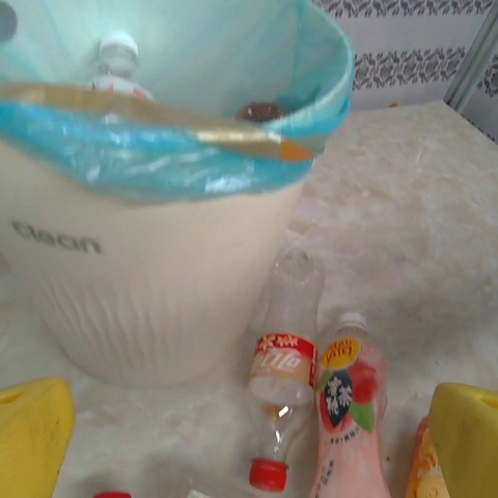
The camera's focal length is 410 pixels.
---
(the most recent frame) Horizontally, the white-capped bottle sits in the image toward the left.
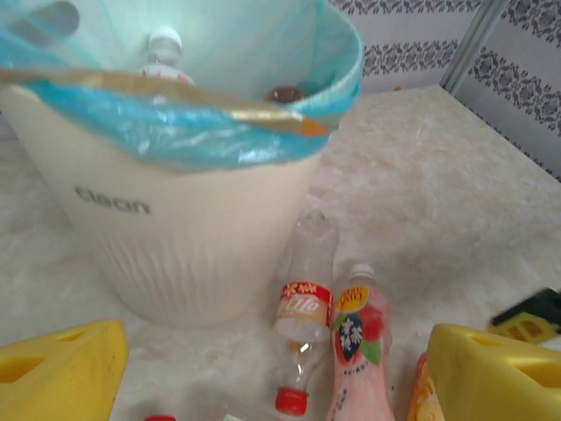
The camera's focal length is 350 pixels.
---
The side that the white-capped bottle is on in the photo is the left.
